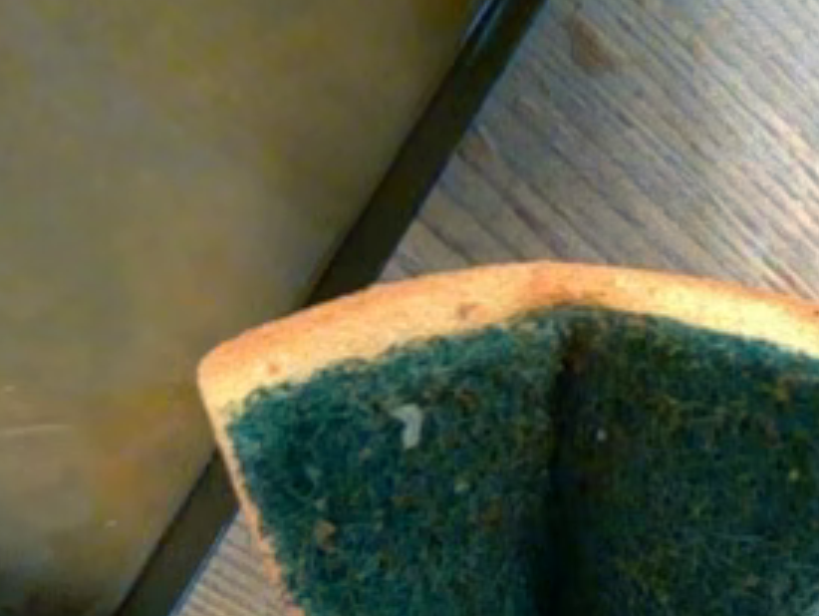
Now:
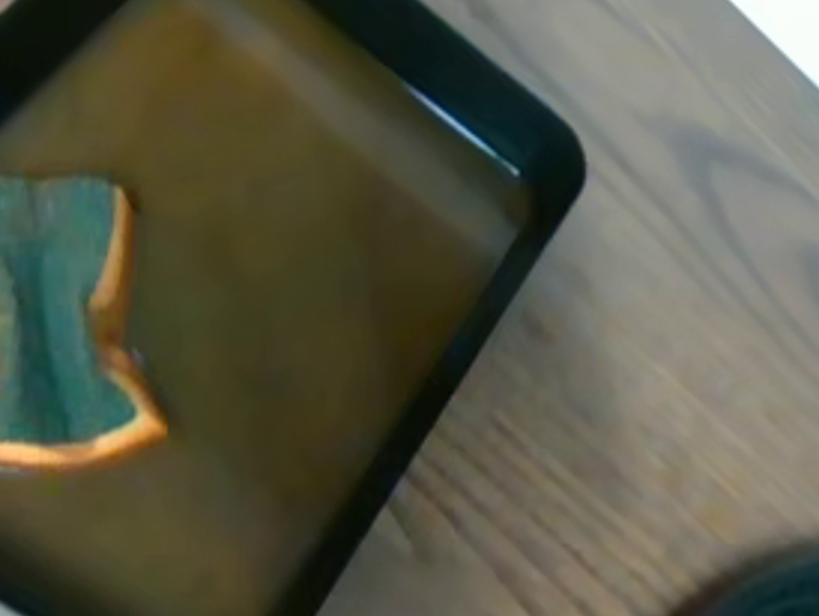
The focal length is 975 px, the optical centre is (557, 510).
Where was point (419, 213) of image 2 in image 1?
out of view
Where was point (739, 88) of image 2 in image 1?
out of view
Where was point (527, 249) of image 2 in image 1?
out of view
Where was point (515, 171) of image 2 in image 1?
out of view
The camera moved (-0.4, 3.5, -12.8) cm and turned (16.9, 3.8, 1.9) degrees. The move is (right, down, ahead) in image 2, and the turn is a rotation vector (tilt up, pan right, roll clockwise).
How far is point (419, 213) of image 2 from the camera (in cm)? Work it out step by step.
Match in image 1: out of view, so can't triangulate
Estimated depth ≈ 39.9 cm
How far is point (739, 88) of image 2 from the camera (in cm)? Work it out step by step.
Match in image 1: out of view, so can't triangulate
Estimated depth ≈ 49.9 cm
